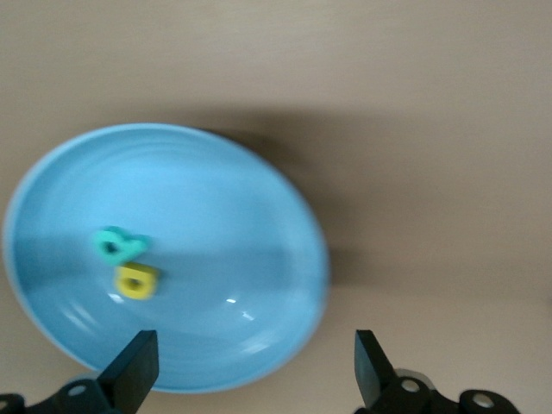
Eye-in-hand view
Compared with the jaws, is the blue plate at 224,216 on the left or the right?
left
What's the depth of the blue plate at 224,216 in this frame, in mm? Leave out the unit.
215
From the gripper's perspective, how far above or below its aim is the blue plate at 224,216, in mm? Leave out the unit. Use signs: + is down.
-54
